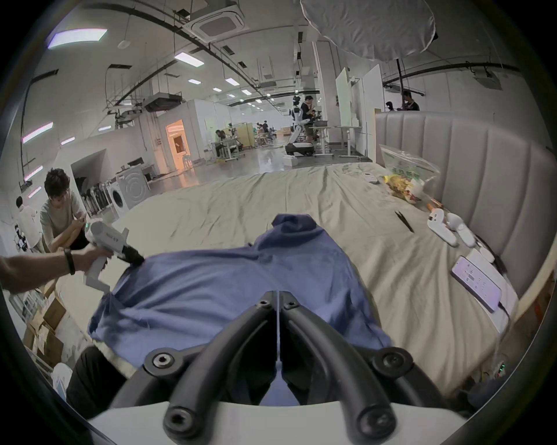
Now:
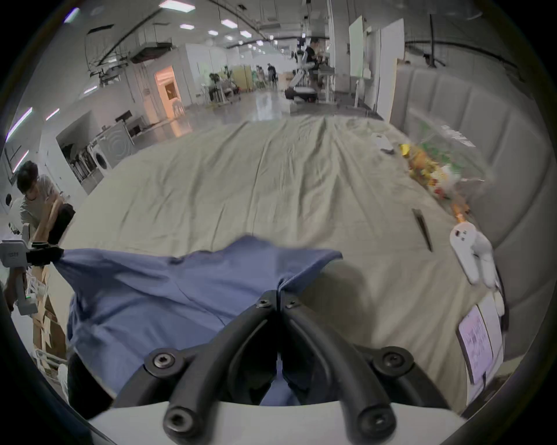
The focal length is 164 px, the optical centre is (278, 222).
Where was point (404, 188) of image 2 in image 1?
[388, 202]
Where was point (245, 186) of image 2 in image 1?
[279, 211]
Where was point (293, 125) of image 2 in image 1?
[303, 173]
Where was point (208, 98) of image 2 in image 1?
[215, 154]
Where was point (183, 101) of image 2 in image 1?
[191, 155]
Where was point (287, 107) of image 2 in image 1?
[289, 162]
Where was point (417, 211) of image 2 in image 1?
[399, 212]
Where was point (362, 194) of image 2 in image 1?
[359, 209]
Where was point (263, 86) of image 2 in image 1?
[264, 143]
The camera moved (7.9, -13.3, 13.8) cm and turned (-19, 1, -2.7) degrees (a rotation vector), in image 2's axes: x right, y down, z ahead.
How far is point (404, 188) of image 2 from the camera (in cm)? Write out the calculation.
In image 1: (388, 202)
Lens distortion: too large to triangulate
Estimated depth ≈ 33.0 cm
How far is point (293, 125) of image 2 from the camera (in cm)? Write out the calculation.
In image 1: (303, 173)
Lens distortion: too large to triangulate
Estimated depth ≈ 64.1 cm
